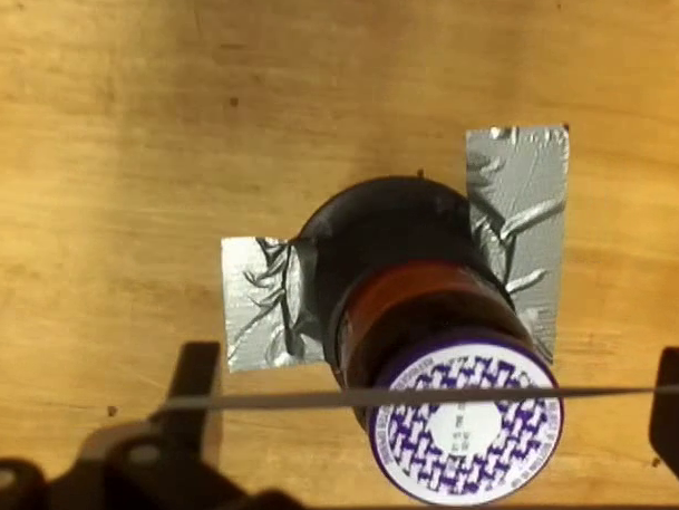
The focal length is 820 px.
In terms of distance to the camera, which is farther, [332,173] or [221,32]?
[332,173]

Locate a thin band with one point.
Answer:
(296,401)

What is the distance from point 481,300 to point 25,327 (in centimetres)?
22.4

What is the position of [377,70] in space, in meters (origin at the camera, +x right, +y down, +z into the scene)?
(0.017, -0.083, 0.370)

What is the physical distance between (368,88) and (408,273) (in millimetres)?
100

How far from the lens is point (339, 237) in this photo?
1.251 feet

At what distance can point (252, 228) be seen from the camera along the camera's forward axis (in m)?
0.387

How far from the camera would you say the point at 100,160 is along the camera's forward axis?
1.206 ft

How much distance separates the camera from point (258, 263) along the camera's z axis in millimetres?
393

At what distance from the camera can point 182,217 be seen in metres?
0.381

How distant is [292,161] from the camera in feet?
1.243

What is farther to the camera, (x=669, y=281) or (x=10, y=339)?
(x=669, y=281)

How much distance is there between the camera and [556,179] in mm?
397

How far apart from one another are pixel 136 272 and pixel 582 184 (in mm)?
218

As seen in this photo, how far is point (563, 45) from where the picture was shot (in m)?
0.376

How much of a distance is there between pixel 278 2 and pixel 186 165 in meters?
0.083

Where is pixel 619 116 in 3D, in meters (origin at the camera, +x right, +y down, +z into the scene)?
(0.129, -0.064, 0.390)

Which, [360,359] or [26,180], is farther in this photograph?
[26,180]
